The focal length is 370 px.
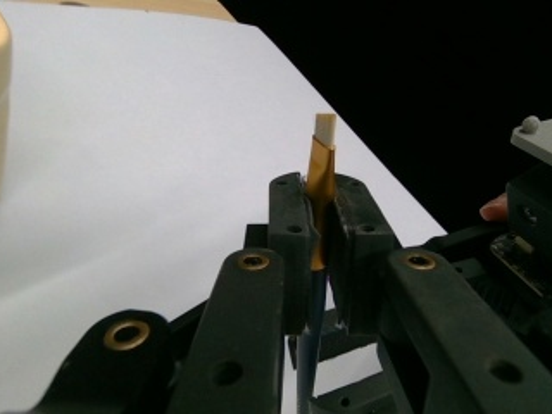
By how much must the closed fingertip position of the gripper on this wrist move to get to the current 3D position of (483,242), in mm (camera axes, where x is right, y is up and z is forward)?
(82, -10, 57)

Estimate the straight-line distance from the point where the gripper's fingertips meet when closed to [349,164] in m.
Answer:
0.35

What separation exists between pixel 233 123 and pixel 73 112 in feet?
0.48

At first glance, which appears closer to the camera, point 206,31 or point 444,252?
point 444,252

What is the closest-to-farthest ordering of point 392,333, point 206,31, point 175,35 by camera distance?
point 392,333, point 175,35, point 206,31

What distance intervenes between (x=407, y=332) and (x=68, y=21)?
15.35 inches

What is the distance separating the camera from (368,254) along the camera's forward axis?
0.08m

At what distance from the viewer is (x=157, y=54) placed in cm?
37.8

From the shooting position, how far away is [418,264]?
73 mm

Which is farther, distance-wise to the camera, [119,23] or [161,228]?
[119,23]

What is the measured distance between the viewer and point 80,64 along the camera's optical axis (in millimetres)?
314

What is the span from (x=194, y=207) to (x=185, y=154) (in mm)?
56

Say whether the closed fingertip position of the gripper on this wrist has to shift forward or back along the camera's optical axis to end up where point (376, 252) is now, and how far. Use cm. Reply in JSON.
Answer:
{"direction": "back", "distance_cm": 3.2}

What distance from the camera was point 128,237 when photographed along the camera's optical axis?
0.811 feet

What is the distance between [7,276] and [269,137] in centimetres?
26.8

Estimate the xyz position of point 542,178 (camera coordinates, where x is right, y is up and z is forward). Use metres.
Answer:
(0.098, 0.010, 0.132)

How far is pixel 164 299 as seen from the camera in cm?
23.6

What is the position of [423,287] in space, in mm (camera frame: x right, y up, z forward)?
(26, -14, 66)

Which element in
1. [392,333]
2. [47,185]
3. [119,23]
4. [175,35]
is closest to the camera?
[392,333]

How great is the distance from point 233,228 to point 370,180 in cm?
22.2

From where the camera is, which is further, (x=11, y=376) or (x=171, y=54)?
(x=171, y=54)

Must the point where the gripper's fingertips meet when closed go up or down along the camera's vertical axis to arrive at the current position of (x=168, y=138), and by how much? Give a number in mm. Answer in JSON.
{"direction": "up", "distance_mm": 64}

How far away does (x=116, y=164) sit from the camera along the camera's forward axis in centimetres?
27.6

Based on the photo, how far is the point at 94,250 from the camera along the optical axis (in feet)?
0.75

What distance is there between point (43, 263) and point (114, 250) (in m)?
0.04

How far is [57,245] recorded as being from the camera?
22.0 cm

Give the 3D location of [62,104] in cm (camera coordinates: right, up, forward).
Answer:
(-15.8, 7.6, 28.1)
